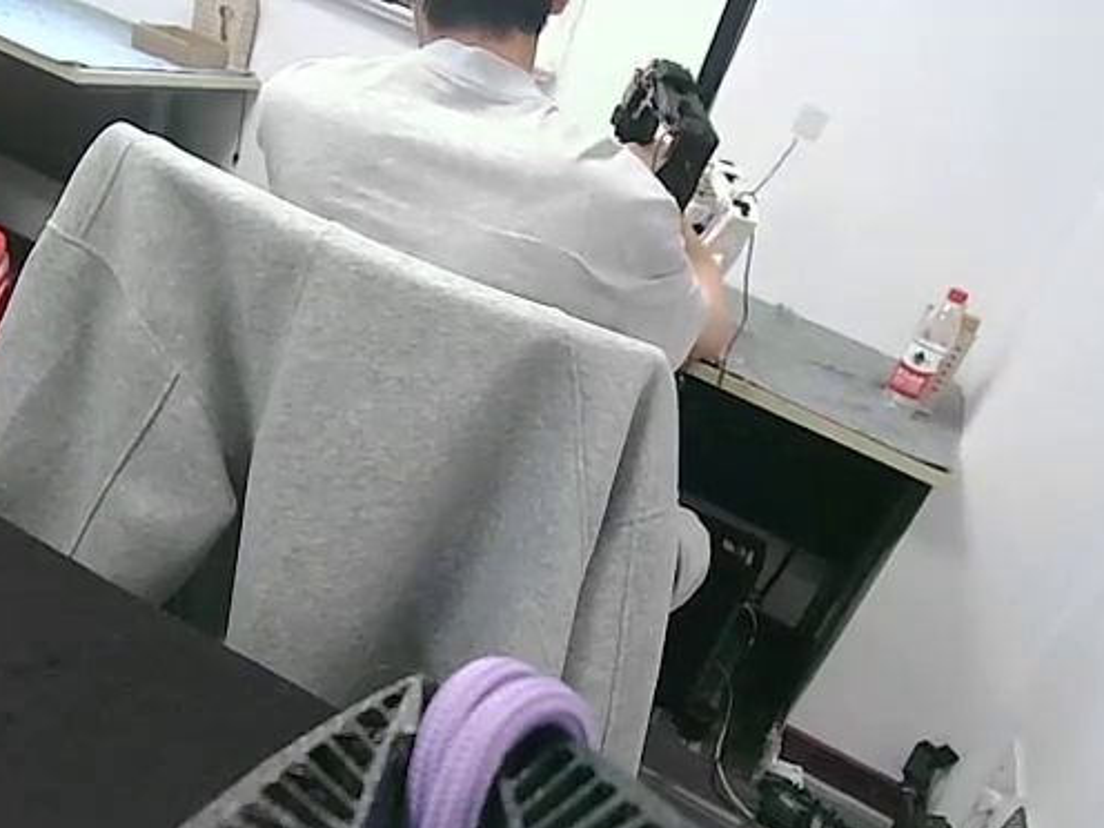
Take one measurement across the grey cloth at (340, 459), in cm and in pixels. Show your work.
Physical span ≈ 57.4 cm
Endpoints: (6, 319), (668, 598)
Apparent span = sqrt((668 - 6)^2 + (598 - 319)^2) = 718 px
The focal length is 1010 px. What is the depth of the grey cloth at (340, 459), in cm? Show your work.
Depth = focal length * physical span / apparent span = 1010 * 57.4 / 718 = 80.7 cm
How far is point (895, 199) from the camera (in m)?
1.932
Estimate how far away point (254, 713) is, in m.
0.618
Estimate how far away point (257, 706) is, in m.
0.625
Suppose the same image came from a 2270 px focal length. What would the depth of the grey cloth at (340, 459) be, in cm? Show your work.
Depth = focal length * physical span / apparent span = 2270 * 57.4 / 718 = 181.5 cm
